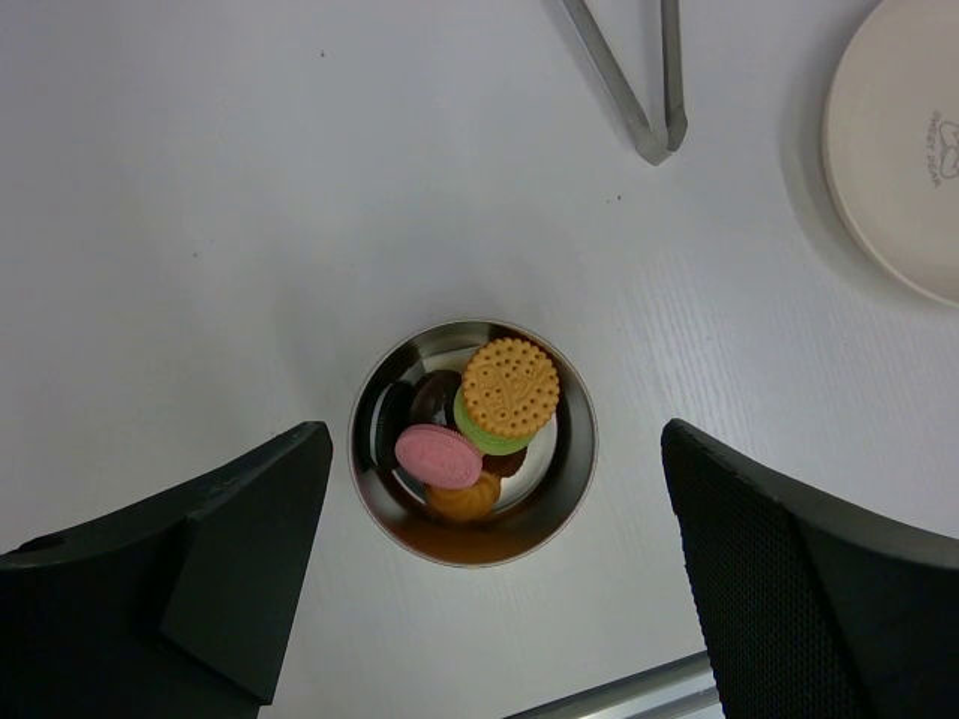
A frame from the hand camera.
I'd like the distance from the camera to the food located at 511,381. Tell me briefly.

10.6 in from the camera.

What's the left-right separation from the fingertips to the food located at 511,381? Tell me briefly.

From here, 0.4 in right.

